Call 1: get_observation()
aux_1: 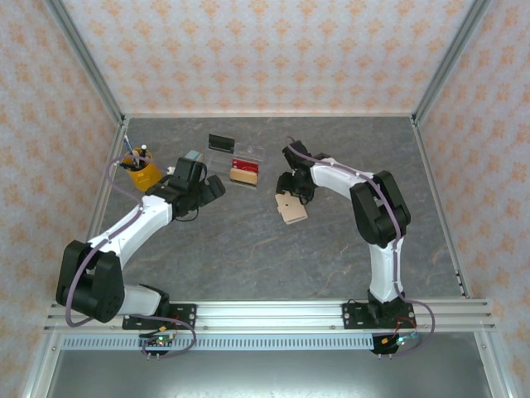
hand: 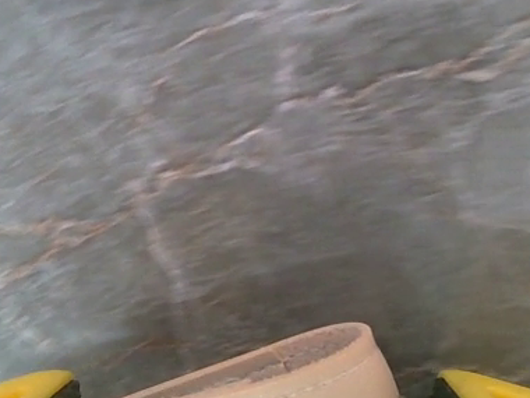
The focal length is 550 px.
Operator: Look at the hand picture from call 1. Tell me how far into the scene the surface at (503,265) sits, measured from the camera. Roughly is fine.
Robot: 9 cm.
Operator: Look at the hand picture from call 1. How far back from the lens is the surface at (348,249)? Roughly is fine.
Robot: 9 cm.
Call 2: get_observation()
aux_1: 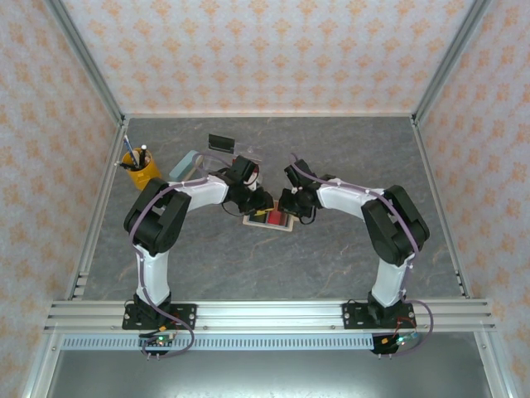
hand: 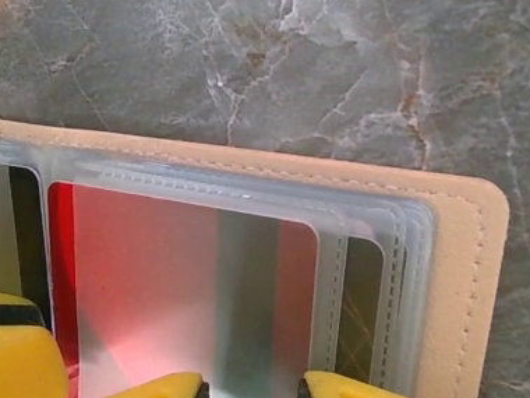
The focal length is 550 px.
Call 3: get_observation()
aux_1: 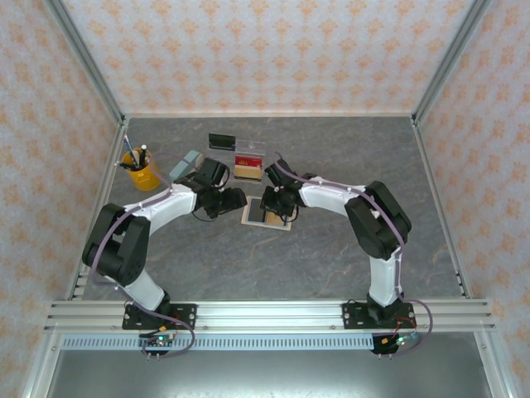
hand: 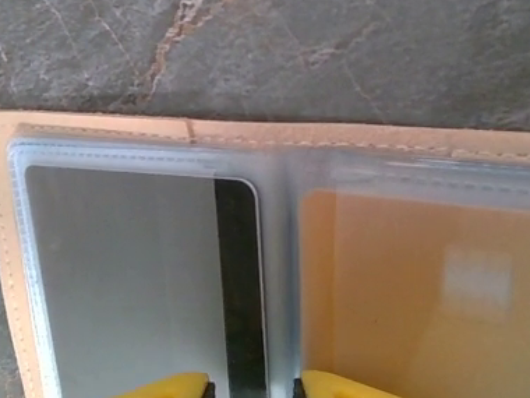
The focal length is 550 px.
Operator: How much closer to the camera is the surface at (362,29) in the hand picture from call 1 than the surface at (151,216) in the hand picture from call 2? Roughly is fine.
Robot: 2 cm.
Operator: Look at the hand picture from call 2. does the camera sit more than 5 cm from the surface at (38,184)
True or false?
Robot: True.
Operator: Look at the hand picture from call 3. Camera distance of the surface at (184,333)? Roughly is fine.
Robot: 11 cm.
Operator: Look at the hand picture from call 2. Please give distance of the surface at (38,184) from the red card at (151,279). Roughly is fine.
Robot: 3 cm.
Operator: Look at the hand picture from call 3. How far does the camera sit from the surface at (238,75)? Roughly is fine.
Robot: 9 cm.
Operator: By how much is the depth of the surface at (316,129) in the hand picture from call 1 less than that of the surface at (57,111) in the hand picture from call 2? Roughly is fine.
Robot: 2 cm.
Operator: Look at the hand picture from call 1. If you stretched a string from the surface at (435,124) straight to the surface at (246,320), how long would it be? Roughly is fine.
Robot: 5 cm.
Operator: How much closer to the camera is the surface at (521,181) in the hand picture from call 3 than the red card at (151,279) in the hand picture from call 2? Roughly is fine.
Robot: 4 cm.
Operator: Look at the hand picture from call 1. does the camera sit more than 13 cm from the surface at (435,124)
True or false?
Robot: False.
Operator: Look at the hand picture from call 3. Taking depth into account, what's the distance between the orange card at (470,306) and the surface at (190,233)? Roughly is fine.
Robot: 5 cm.
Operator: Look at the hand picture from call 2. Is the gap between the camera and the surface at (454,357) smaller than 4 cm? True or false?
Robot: False.
